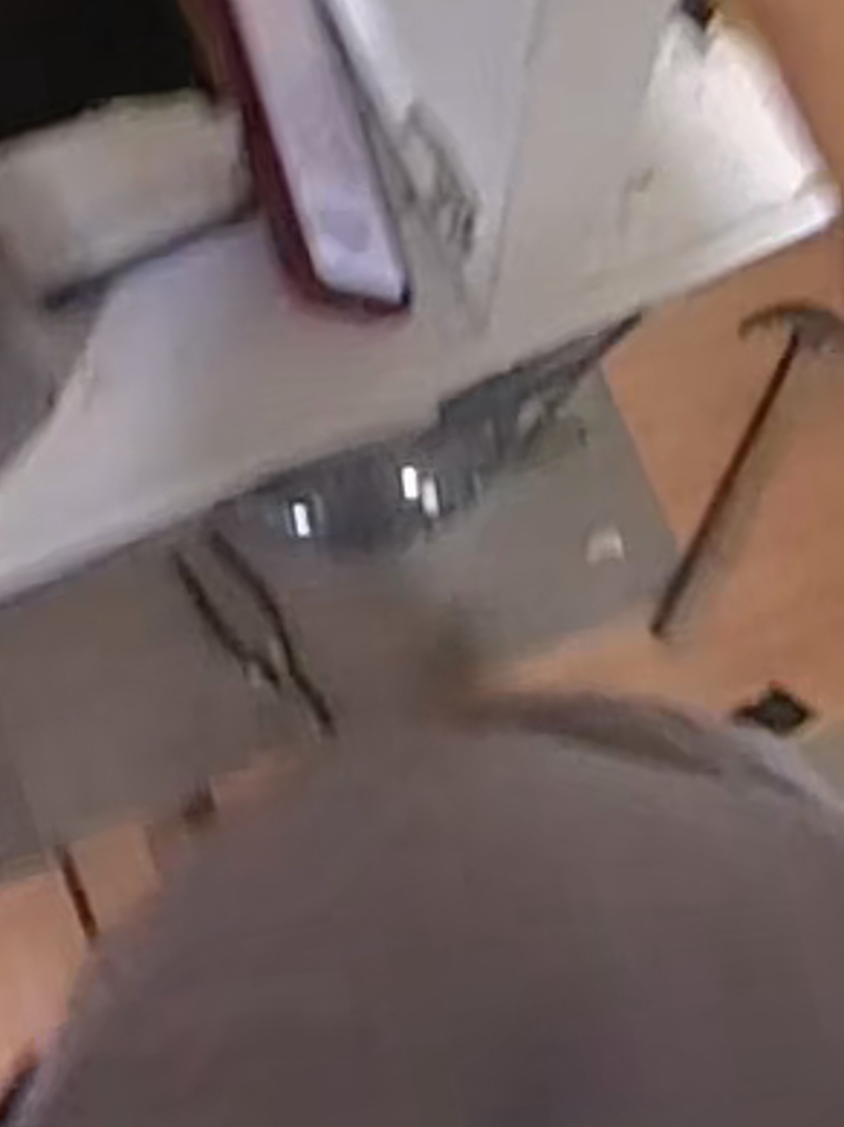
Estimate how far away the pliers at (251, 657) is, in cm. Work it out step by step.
Edges: (200, 540), (331, 732)
Real span across the line of sight ≈ 19.3 cm
Span in pixels = sqrt((331 - 200)^2 + (732 - 540)^2) = 232 px
Focal length ≈ 1740 px
Depth = focal length * real span / span in pixels = 1740 * 19.3 / 232 = 144.8 cm
